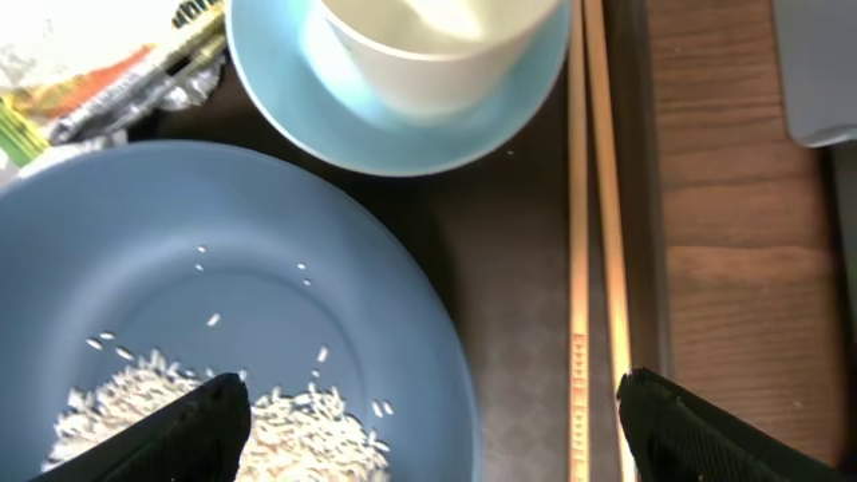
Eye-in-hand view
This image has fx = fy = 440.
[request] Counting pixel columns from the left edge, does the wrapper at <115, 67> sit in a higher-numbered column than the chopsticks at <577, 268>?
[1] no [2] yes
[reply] [1] no
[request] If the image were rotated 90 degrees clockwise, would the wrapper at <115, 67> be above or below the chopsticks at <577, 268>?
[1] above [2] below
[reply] [1] above
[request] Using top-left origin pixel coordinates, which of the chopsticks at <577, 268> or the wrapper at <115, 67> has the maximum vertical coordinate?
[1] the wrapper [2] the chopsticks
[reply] [2] the chopsticks
